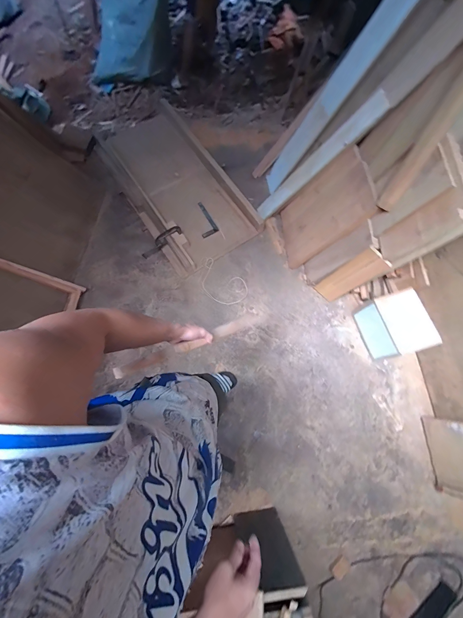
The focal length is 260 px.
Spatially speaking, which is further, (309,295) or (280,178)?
(280,178)

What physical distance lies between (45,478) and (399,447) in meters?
1.76

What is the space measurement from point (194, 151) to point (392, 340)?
183.5cm

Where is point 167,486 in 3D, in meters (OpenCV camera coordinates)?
(-0.066, 0.185, 0.275)

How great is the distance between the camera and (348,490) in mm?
1364

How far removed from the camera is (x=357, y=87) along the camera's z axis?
1332 mm

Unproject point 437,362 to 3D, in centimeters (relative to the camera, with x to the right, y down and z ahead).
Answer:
(112.2, 29.4, 144.1)

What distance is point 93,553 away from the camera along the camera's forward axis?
16.8cm

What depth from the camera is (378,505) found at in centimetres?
135.5

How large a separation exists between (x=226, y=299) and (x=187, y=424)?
1.21 metres

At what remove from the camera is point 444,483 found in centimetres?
129.1

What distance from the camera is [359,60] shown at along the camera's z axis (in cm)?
127.7

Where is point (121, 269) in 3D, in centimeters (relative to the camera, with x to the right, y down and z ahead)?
(-73.1, -25.9, 174.8)

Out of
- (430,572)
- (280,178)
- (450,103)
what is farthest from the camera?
(280,178)

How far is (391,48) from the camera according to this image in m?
1.27

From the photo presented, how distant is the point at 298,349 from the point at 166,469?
1.36 meters

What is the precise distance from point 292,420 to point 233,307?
0.73m

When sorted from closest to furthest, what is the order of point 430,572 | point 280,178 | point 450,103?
point 450,103, point 430,572, point 280,178

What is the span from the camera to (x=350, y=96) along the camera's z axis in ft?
4.49

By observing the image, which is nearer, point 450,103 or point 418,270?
point 450,103

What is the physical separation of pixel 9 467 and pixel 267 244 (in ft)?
5.72

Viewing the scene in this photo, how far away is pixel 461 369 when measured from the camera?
1.33 metres

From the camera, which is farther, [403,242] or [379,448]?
[379,448]
